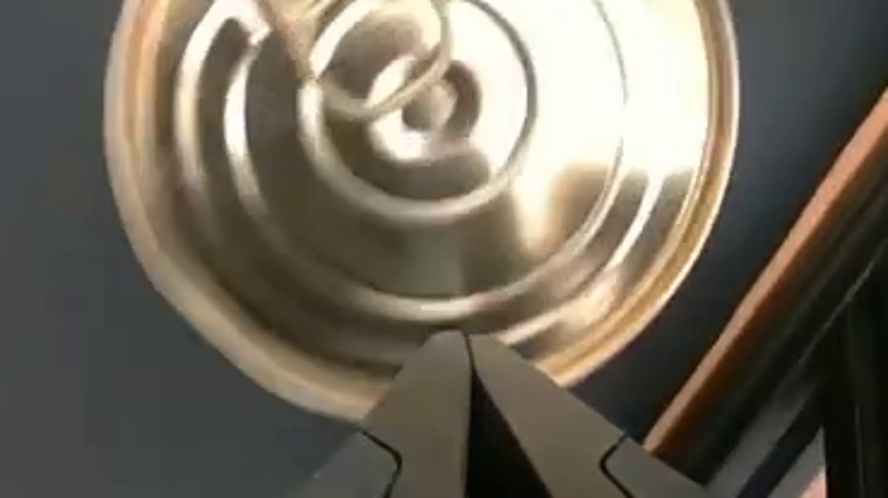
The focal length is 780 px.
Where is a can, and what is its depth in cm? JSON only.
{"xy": [427, 75], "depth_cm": 13.4}
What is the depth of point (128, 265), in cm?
14.5
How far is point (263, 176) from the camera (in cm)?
13.5
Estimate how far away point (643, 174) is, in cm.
13.8
